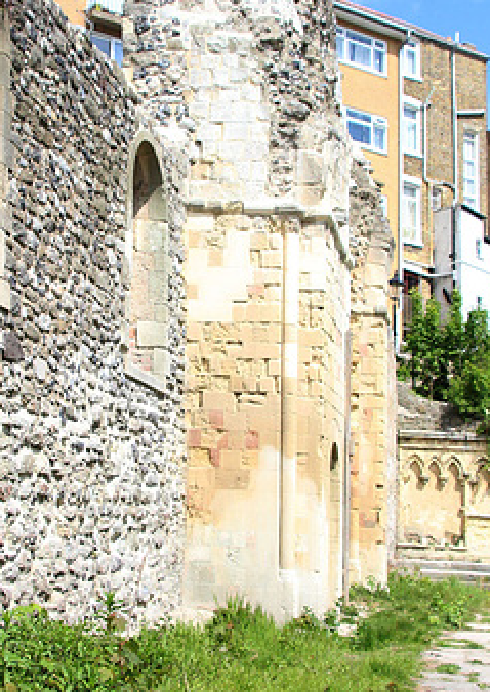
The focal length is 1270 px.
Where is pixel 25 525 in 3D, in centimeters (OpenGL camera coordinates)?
(-143, -117, -834)

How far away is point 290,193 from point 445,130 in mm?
28851

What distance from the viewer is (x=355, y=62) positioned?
123 ft

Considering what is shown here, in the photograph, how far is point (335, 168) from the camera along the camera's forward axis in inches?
550

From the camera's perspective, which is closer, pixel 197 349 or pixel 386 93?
pixel 197 349

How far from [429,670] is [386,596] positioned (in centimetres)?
503

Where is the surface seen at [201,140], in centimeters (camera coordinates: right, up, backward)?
(-44, 213, -1301)

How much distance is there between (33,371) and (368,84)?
3071 cm

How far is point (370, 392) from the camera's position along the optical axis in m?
18.8

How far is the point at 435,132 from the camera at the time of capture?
4058 cm

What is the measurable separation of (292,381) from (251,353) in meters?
0.51

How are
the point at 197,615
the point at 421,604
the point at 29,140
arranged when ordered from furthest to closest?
the point at 421,604 → the point at 197,615 → the point at 29,140

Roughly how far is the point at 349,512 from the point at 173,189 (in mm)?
7027

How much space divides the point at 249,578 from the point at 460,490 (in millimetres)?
13433

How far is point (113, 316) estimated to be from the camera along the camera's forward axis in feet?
34.2

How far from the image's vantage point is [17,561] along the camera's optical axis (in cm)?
817

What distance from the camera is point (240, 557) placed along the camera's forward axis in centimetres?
1258

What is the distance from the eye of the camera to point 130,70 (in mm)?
13312

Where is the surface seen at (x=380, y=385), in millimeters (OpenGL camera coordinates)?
(1970, -574, -18814)

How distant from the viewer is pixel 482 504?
2531cm

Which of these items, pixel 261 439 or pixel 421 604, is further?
pixel 421 604

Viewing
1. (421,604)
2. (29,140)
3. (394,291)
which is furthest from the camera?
(394,291)
